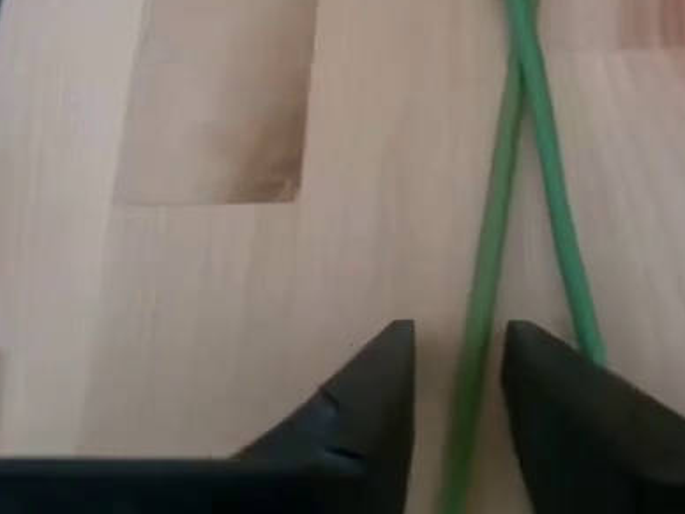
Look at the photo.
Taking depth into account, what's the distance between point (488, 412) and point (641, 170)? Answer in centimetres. 5.0cm
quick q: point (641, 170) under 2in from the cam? no
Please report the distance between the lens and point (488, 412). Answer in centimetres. 9.7cm
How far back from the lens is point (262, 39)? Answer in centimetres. 12.1cm
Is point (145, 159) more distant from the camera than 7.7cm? yes
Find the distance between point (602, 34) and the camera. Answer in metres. 0.100m
